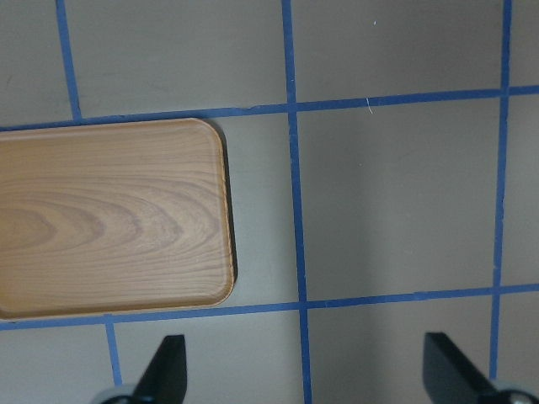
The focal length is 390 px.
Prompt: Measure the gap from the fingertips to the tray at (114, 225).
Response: Around 35.9 centimeters

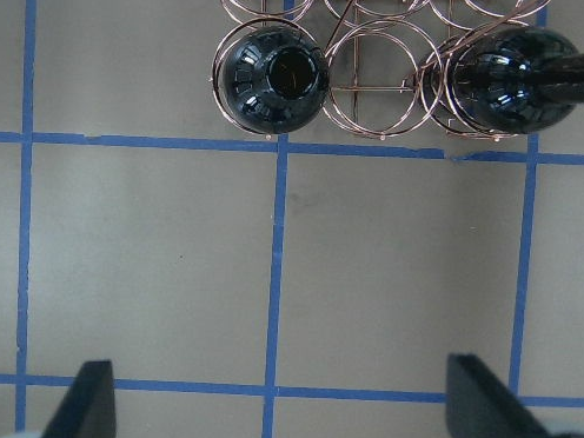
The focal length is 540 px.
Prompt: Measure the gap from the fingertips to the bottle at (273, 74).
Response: Around 14.6 centimeters

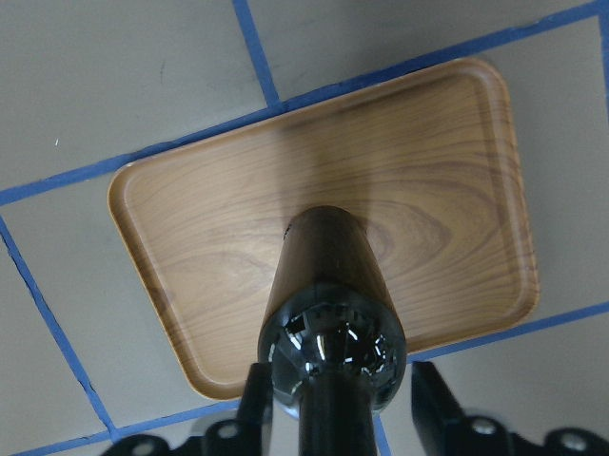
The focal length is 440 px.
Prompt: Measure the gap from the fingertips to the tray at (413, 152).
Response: Around 21.9 centimeters

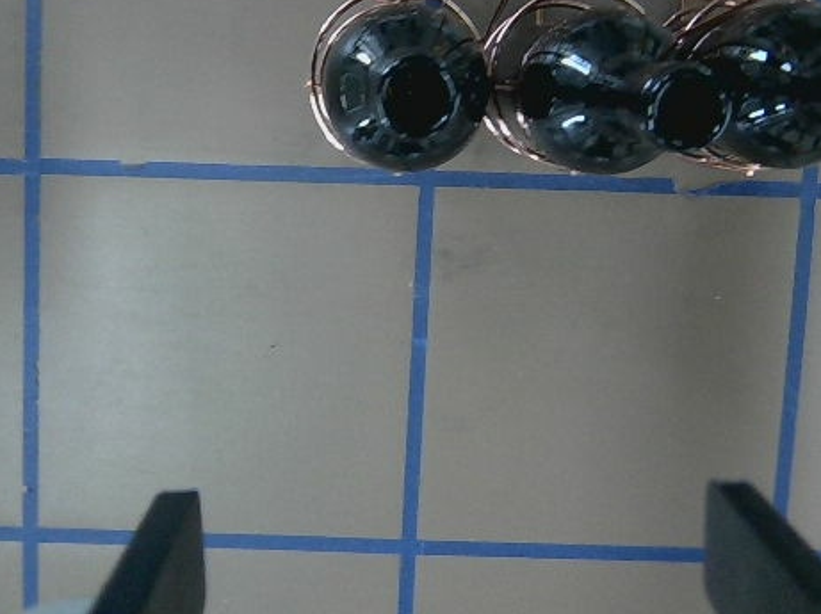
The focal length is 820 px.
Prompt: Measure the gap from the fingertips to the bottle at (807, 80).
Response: Around 23.8 centimeters

